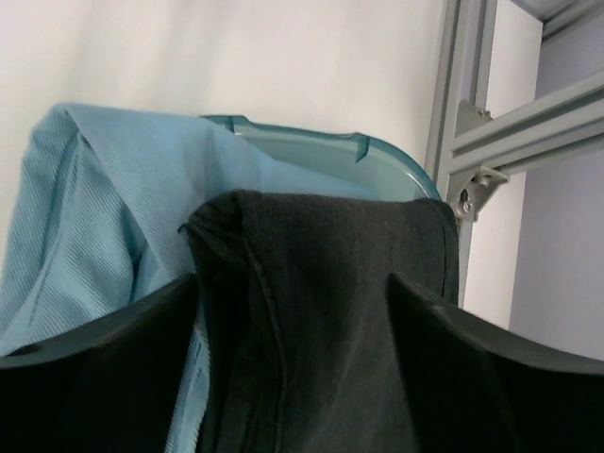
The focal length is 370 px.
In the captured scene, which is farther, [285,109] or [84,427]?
[285,109]

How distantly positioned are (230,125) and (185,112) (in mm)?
97

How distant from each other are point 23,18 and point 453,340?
35.5cm

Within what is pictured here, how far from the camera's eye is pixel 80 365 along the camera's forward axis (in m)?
0.068

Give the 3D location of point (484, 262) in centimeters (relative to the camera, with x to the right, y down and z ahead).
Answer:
(20.8, 3.8, 41.8)

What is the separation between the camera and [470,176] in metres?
0.332

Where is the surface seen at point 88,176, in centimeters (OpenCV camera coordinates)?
(-9.9, -2.5, 17.0)

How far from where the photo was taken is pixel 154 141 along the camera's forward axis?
0.547 feet

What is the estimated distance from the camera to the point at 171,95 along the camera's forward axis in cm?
30.6

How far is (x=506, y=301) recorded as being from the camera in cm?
42.4

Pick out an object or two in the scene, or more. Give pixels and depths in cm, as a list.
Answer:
- teal tub (311, 142): 26.1 cm
- trousers (340, 237): 16.8 cm
- light-blue cloth (105, 209): 17.1 cm

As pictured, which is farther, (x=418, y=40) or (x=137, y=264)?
(x=418, y=40)

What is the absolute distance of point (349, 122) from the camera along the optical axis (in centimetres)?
36.9

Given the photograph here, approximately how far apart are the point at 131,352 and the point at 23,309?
11.2 cm

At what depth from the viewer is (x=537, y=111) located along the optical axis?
274 mm

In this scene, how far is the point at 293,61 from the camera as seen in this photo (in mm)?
353

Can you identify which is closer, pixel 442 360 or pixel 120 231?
pixel 442 360

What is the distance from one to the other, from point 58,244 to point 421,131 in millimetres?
356
